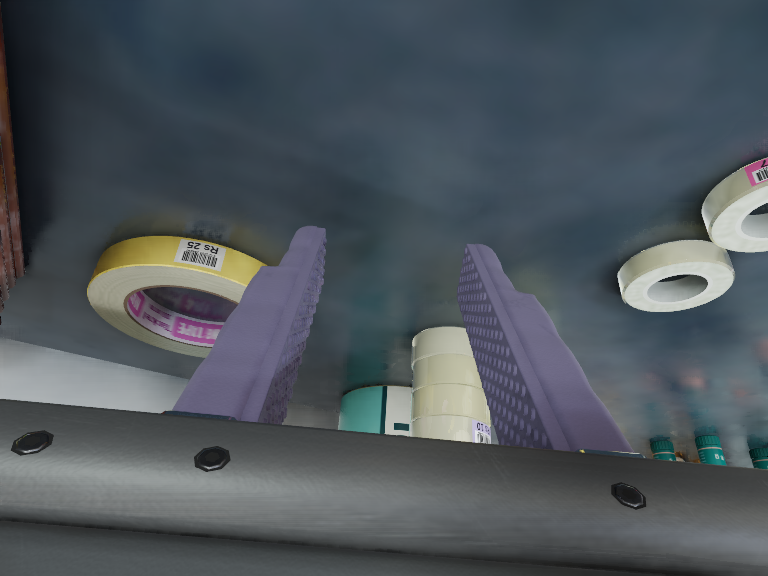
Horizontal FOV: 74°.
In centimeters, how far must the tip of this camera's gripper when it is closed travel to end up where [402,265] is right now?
6.7

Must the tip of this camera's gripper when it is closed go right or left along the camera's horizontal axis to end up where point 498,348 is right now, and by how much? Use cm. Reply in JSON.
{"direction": "right", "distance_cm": 2.8}

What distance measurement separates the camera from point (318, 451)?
0.074 m

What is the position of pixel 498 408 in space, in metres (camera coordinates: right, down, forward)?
(0.030, 0.032, 0.134)

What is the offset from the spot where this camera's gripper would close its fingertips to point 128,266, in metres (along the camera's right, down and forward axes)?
(-0.132, -0.001, 0.049)

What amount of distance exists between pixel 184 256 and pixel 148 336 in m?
0.099

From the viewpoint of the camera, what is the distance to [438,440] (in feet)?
0.259

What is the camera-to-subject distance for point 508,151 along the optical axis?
201 millimetres

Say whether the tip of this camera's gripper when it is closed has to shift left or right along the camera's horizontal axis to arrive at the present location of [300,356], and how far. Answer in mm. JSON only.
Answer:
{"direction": "left", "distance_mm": 29}

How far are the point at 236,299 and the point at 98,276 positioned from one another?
0.071m

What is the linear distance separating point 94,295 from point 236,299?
0.081 meters

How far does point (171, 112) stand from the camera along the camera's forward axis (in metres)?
0.195

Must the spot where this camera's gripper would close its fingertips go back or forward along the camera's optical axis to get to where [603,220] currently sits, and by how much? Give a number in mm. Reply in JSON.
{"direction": "forward", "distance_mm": 25}

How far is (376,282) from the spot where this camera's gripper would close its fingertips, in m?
0.084

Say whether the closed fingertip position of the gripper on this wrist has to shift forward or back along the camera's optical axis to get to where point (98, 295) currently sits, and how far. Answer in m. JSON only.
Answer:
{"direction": "forward", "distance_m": 0.077}

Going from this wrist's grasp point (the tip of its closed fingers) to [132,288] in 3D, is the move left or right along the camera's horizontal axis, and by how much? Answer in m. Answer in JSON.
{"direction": "left", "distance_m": 0.139}

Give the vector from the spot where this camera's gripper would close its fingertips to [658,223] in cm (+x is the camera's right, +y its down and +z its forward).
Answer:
(12.1, -1.9, 2.5)

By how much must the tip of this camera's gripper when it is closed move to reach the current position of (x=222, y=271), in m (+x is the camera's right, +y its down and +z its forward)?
(-0.086, 0.002, 0.053)

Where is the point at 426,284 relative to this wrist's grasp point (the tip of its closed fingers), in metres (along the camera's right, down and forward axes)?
(0.020, 0.008, 0.081)

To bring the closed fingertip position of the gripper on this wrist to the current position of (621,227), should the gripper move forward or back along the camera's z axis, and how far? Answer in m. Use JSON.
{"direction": "forward", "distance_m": 0.029}
